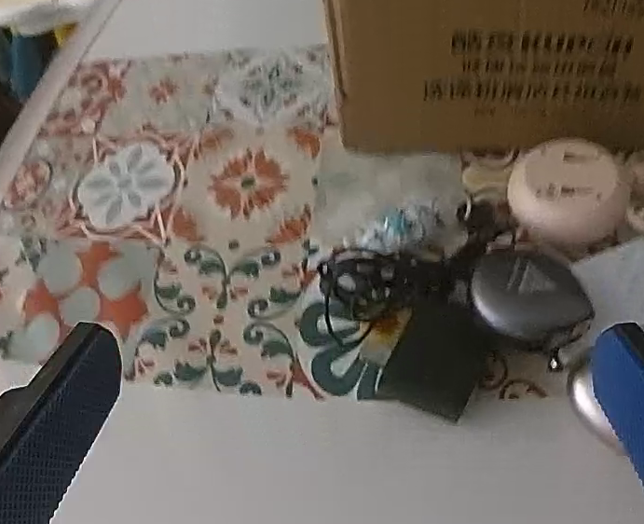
how far away is pixel (416, 410) from the camera in this shot
Somewhere near 27.5 centimetres.
Give me the depth of pixel (137, 250).
Depth: 35.1 centimetres.
For pixel (416, 35) and pixel (498, 220), which is farther from the camera?
Pixel (498, 220) is further away.
